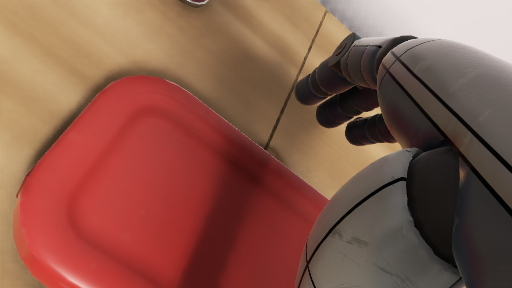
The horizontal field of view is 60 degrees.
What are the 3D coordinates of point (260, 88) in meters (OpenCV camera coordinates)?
(0.003, -0.034, 0.270)

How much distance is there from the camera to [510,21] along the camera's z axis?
1.096 ft

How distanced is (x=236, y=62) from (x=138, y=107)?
95 millimetres

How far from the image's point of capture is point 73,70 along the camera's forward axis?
0.672 ft

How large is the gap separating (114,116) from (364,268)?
0.124 m

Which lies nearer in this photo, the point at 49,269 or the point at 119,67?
the point at 49,269

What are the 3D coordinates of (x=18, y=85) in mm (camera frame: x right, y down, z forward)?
(-100, -25, 187)

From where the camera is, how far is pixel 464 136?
0.257 ft

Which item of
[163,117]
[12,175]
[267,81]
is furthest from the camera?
[267,81]

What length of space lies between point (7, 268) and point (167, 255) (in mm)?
56

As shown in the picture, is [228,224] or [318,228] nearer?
[318,228]

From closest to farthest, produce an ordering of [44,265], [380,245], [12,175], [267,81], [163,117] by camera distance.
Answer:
[380,245], [44,265], [12,175], [163,117], [267,81]

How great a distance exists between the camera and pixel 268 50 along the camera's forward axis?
0.290 m

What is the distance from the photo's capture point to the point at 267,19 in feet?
0.993

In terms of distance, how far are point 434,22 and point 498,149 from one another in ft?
1.040

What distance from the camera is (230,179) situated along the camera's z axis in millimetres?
201

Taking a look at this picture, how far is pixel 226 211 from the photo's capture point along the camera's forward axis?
192mm

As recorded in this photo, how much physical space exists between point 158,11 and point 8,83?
0.094 meters

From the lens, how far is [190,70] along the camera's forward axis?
24.5 cm

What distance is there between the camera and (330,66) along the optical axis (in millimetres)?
171

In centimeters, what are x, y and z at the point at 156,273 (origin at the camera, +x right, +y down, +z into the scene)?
(-3.6, 4.7, 16.4)

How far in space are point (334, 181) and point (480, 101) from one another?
0.639 ft

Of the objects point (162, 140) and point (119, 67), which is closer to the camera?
point (162, 140)
